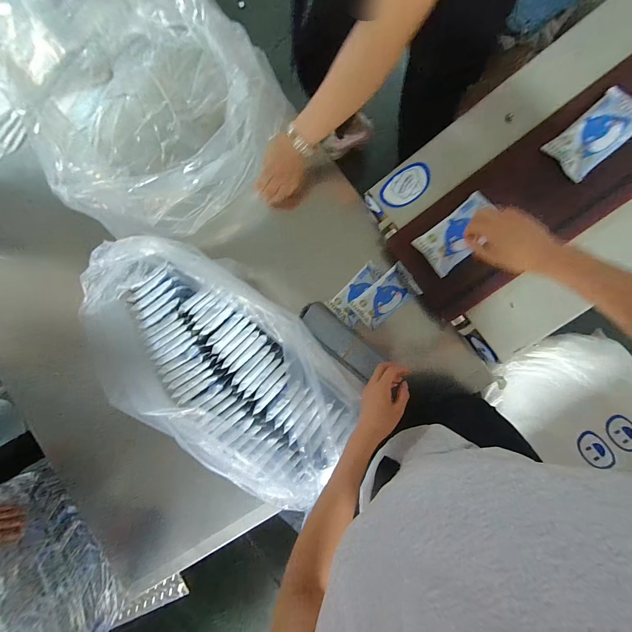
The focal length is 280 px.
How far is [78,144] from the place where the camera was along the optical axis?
677mm

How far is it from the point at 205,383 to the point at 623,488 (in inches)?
25.02

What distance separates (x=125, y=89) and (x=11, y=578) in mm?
1441

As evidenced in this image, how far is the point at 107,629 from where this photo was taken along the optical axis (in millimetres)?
1014

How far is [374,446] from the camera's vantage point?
0.424 m

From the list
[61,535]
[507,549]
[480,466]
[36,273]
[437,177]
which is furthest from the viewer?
[36,273]

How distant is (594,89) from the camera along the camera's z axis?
1.588 feet

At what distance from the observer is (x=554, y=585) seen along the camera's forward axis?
0.156m

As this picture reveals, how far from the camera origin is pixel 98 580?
1.016 m

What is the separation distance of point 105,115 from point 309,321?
79.6cm

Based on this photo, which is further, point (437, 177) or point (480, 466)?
point (437, 177)

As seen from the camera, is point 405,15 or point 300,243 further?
point 300,243

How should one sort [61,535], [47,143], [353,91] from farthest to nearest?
[61,535] → [47,143] → [353,91]

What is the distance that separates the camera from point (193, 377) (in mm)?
634

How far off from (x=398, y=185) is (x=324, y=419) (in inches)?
19.50

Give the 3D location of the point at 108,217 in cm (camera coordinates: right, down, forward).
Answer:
(-46.1, -22.0, 63.2)

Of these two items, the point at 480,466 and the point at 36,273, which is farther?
the point at 36,273

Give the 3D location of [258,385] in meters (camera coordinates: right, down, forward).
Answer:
(-0.123, 0.150, 0.611)

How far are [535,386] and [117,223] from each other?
1.106 metres

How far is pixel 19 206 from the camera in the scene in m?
0.998

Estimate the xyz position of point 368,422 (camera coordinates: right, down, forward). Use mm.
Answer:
(80, 163, 433)

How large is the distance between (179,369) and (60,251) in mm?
997

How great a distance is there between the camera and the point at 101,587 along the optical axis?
1018mm
